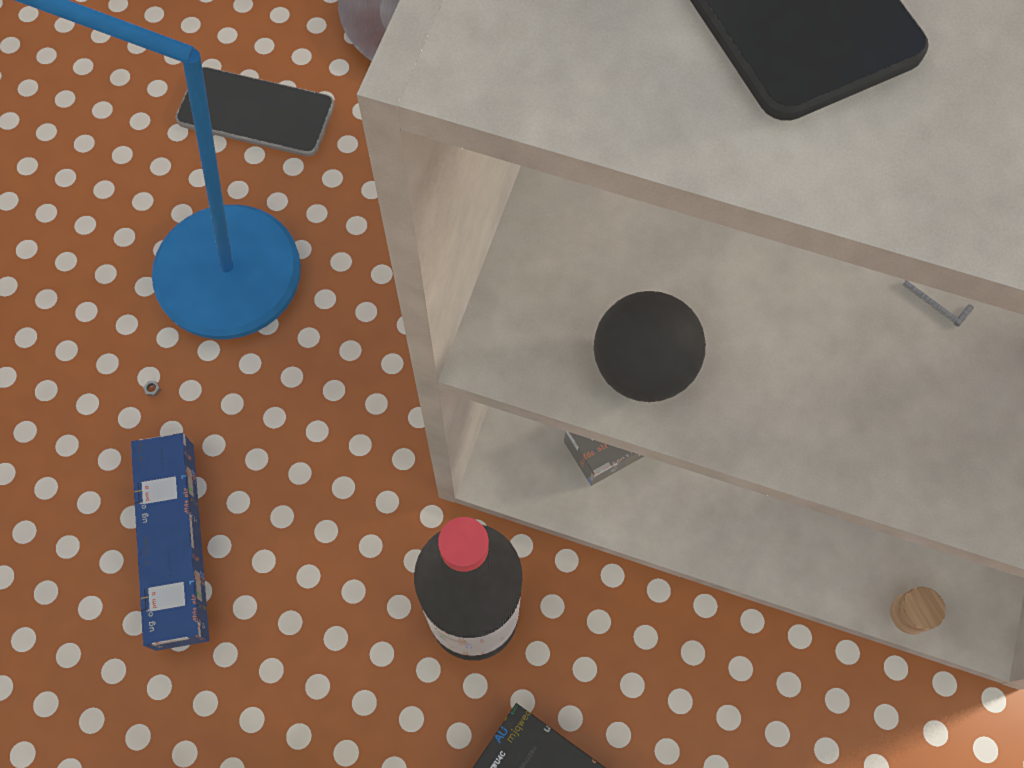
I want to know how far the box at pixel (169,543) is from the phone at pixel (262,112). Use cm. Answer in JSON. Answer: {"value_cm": 44.9}
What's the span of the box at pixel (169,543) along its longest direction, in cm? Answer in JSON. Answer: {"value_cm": 18.1}
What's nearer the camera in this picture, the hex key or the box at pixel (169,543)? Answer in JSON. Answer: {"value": "hex key"}
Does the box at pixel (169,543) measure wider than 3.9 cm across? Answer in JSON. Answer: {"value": true}
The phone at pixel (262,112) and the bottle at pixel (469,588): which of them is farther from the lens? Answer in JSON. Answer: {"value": "phone"}
